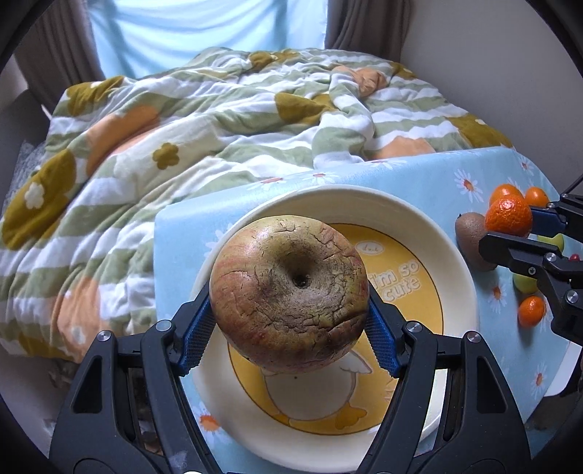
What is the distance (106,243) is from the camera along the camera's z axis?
36.7cm

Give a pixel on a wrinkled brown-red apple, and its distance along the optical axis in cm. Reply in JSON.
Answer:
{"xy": [288, 295], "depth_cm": 8.2}

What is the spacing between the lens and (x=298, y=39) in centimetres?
101.5

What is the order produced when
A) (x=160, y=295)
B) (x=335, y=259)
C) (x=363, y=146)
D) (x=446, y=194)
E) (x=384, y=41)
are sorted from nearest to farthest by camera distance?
(x=335, y=259) < (x=160, y=295) < (x=446, y=194) < (x=363, y=146) < (x=384, y=41)

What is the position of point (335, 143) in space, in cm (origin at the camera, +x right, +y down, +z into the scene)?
(8.4, -14.7, 39.3)

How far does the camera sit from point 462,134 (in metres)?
0.482

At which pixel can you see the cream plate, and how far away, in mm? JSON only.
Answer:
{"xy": [456, 263], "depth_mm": 135}

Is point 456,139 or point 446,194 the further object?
point 456,139

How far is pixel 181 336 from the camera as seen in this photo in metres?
0.068

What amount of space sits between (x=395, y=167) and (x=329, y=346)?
215mm

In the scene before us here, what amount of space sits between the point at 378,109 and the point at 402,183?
55.6cm

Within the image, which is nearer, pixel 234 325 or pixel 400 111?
pixel 234 325

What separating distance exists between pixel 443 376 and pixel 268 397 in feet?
0.414

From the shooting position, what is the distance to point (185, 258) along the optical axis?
6.69 inches

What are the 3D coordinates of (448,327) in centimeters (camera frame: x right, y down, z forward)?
(12.3, 8.1, 12.8)

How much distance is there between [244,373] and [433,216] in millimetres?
217

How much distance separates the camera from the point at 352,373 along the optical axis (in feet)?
0.403

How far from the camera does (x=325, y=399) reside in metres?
0.113

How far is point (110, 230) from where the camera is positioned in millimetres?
381
